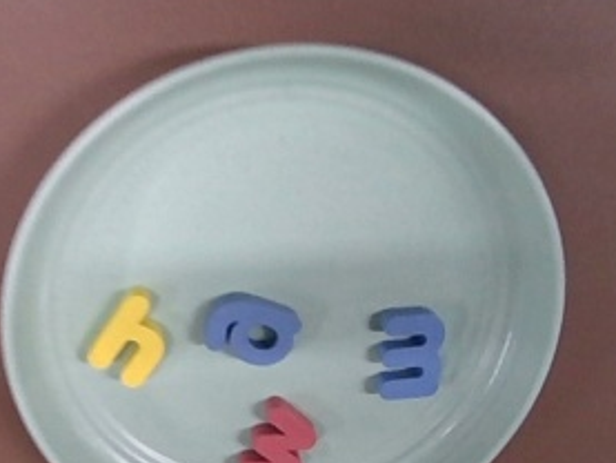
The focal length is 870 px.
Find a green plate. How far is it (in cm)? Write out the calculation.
Location: (176, 143)
Opposite edges: (1, 302), (563, 302)
Span in pixels = 563 - 1 = 562 px
Actual span ~ 19.7 cm
Depth = focal length * actual span / span in pixels = 870 * 19.7 / 562 = 30.5 cm
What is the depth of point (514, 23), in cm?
29.5
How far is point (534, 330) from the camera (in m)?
0.319
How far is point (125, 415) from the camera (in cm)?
33.5
